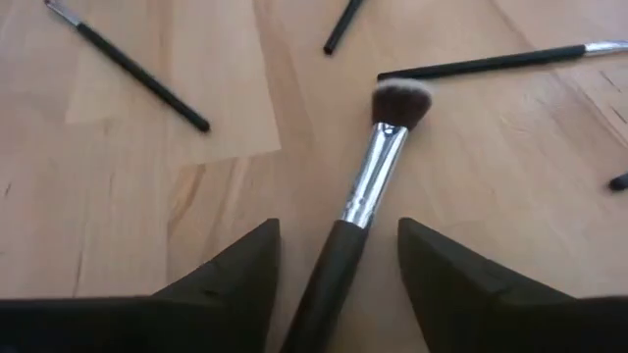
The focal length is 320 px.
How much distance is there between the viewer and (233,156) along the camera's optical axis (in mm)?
119

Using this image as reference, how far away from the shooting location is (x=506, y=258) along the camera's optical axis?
0.099 metres

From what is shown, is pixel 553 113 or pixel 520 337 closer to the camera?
pixel 520 337

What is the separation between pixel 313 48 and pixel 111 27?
0.104 metres

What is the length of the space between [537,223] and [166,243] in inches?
4.88

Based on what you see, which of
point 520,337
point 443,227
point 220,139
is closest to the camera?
point 520,337

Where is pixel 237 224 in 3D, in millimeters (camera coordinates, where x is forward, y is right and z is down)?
(105, -24, 15)

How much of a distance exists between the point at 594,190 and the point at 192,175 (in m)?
0.146

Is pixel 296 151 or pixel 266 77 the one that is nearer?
pixel 296 151

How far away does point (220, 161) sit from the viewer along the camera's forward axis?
11.9 cm

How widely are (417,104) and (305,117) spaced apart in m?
0.042

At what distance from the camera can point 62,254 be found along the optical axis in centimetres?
10.3

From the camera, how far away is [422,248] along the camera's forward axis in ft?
0.284

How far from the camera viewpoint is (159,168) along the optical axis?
119 mm

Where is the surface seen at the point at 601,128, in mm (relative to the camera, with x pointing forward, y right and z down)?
(127, 117, -20)

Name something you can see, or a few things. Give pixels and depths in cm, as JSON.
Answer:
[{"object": "thick brush", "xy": [368, 186], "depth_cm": 10.3}]

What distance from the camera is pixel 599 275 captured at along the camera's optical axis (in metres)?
0.099

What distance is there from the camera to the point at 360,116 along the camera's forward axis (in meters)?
0.126
